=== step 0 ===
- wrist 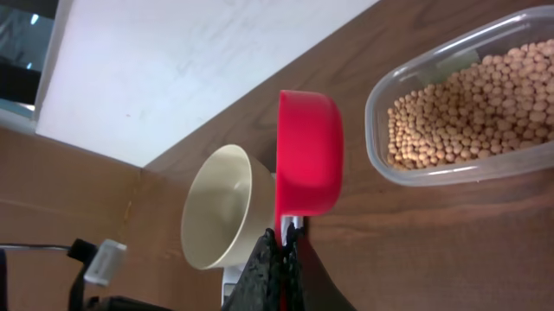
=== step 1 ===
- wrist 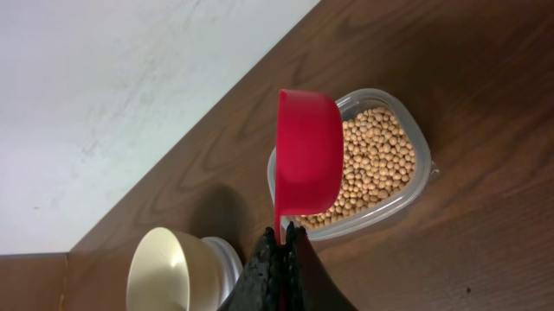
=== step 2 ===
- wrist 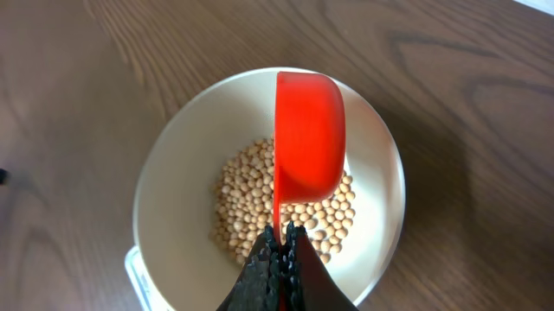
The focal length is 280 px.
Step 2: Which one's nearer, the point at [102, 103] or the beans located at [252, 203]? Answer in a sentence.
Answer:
The beans located at [252, 203] are in front.
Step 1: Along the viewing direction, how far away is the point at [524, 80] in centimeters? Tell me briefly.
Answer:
Roughly 24.3 centimetres from the viewpoint.
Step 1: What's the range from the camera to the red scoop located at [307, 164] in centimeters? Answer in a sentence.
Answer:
It's roughly 9.1 centimetres from the lens.
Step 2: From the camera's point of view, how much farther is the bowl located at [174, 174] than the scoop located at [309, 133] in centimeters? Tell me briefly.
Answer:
Looks like 10.8 centimetres.
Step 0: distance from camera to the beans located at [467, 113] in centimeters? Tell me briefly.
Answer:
About 22.5 centimetres.
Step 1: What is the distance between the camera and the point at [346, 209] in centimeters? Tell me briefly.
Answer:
26.7 centimetres or so.
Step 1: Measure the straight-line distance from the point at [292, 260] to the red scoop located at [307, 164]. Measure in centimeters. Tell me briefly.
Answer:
Just about 3.0 centimetres.
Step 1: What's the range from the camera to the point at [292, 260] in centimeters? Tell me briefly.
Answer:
Maybe 7.6 centimetres.
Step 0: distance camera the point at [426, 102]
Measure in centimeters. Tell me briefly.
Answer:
Approximately 25.7 centimetres.
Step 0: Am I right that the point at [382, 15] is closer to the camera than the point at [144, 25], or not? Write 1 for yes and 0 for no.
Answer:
1
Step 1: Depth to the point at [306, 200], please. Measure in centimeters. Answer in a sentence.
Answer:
The depth is 9.2 centimetres.
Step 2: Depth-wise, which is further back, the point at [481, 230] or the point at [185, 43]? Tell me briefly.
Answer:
Looks like the point at [185, 43].
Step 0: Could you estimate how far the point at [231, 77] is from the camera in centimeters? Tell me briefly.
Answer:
Looks like 60.5 centimetres.
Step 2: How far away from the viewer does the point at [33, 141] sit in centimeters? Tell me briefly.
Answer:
Depth: 40.1 centimetres.
